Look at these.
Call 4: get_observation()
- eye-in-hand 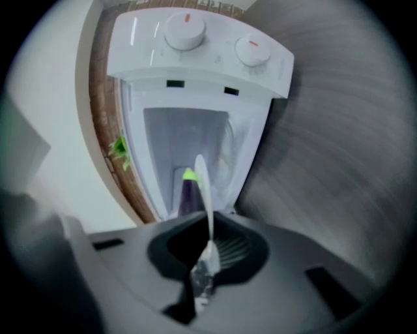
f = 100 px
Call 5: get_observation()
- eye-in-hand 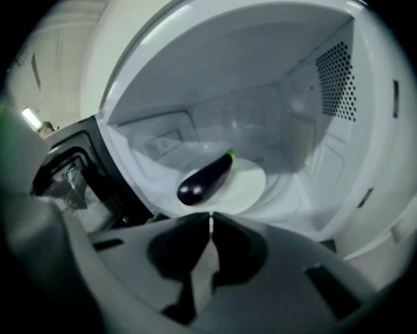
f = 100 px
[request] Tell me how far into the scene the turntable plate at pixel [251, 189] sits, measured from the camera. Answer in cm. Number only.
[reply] 15.3
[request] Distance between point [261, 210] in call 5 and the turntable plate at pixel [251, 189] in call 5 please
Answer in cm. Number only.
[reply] 3.8
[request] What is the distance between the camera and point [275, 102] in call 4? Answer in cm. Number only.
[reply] 12.2
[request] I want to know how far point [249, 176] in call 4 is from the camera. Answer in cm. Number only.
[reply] 20.9
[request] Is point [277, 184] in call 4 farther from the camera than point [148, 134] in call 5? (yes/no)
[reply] no
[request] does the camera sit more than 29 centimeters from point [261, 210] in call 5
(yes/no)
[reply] no
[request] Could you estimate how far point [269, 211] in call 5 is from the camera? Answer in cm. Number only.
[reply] 11.5
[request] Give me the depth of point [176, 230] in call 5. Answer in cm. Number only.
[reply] 6.1
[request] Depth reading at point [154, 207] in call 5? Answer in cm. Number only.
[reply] 21.1
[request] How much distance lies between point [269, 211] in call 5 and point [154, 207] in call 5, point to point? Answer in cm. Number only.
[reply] 24.1
